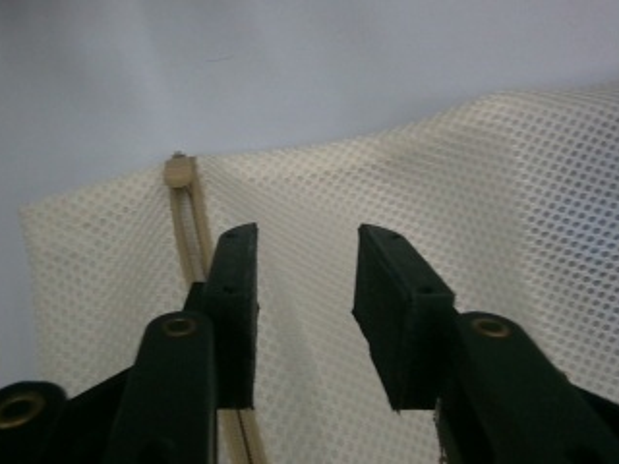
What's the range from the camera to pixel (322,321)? 16.9 cm
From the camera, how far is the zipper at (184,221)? 17.1 cm
